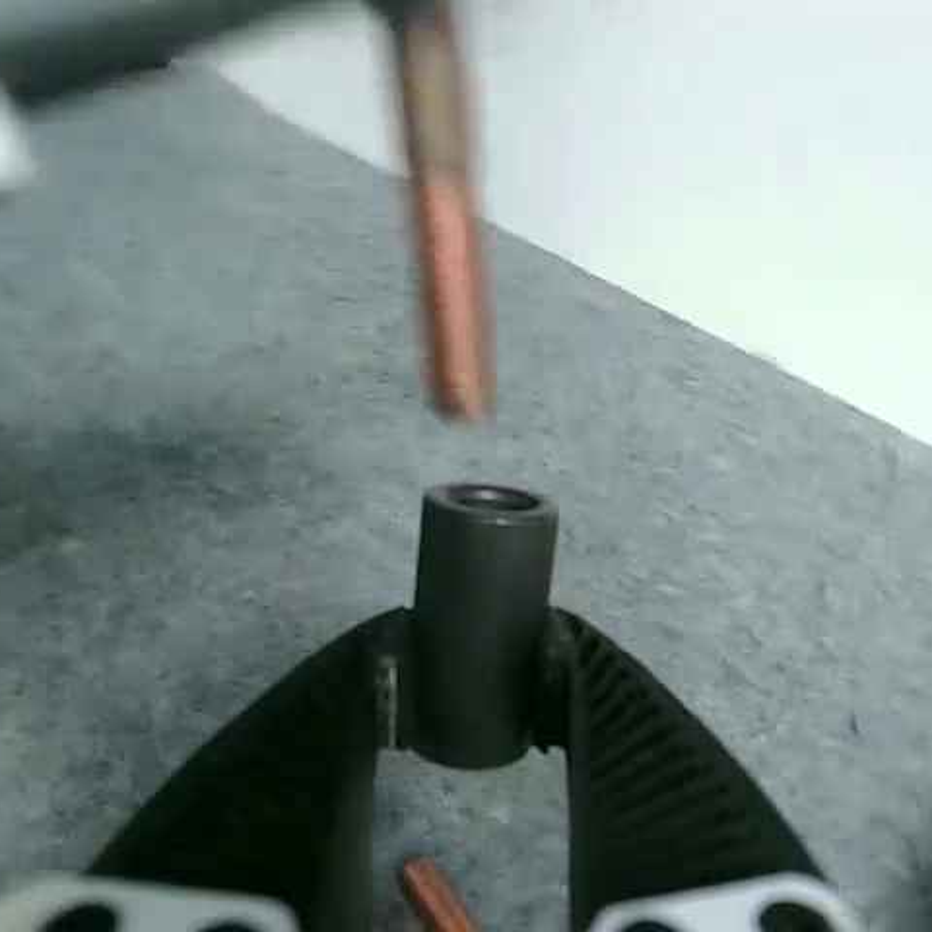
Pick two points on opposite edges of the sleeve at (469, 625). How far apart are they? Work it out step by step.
True size ≈ 1.9 cm
Edge pixels: (410, 618), (545, 634)
Size in pixels = √((545 - 410)² + (634 - 618)²) = 136 px
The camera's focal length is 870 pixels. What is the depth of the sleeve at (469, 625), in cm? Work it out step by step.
Distance = focal length × true size / size in pixels = 870 × 1.9 / 136 = 12.2 cm
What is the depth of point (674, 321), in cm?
49.6
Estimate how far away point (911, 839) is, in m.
0.25
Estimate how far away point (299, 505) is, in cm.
30.3
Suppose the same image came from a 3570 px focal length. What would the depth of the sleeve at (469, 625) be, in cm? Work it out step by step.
Distance = focal length × true size / size in pixels = 3570 × 1.9 / 136 = 49.9 cm
